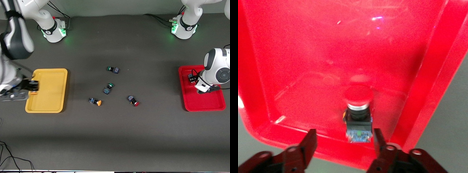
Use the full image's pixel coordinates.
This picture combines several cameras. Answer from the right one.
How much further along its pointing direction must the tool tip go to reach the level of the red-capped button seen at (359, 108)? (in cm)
1.7

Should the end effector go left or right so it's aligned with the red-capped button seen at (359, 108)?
right

